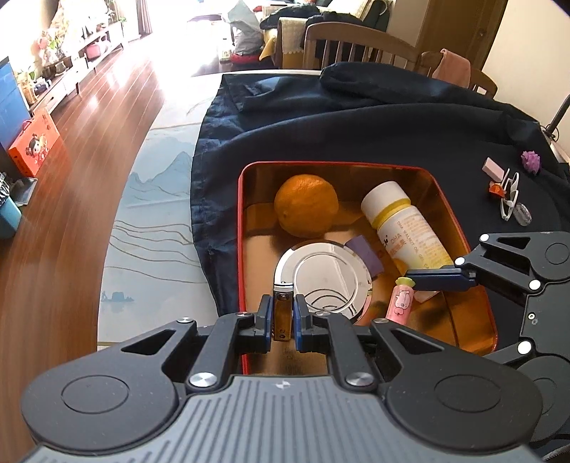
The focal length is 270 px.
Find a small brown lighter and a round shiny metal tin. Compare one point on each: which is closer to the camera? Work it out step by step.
Small brown lighter: at (283, 315), depth ≈ 14.0 cm
Round shiny metal tin: at (324, 281), depth ≈ 19.3 cm
Comparison: 14.0 < 19.3
Closer to the camera: small brown lighter
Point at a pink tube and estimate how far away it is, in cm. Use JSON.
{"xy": [401, 301], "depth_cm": 17.1}
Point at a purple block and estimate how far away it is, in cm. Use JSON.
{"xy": [365, 255], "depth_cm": 21.6}
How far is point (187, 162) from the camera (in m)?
0.294
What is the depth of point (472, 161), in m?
0.352
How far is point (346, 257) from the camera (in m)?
0.205
